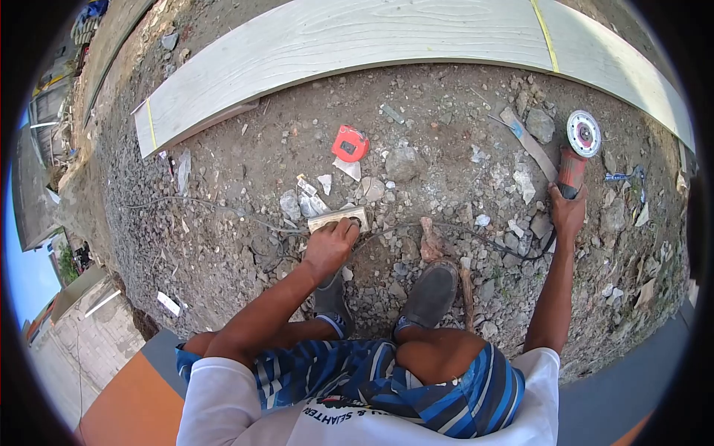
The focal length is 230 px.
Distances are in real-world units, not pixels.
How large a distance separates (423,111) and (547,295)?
45.9 centimetres

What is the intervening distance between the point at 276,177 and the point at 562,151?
2.429 ft

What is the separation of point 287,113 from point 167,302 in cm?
138.6

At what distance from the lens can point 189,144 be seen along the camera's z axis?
2.227ft

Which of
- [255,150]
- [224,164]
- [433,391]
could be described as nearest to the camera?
[433,391]

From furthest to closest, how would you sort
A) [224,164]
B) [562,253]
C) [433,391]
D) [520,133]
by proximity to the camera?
[224,164] → [520,133] → [562,253] → [433,391]

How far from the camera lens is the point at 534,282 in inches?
17.73

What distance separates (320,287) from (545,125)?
0.676 meters

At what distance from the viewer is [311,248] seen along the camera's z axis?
45.6 centimetres

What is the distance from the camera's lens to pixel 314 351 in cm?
44.5

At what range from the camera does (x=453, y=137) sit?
1.411 ft

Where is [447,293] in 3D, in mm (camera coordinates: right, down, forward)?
(211, 151, 479)

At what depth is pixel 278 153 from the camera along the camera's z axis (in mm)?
572

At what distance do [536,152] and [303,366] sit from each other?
27.41 inches

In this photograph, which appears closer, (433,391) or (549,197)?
(433,391)

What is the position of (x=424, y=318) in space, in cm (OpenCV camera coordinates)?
(15.9, 21.0, 47.9)

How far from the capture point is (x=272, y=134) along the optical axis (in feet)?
1.817

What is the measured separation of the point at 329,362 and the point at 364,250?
0.938 feet

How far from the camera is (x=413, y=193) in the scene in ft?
1.650

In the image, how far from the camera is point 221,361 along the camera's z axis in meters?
0.232

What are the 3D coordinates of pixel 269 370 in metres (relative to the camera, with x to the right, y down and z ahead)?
(-0.171, 0.283, 0.365)

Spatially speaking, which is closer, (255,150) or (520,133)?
(520,133)

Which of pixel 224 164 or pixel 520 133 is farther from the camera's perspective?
pixel 224 164
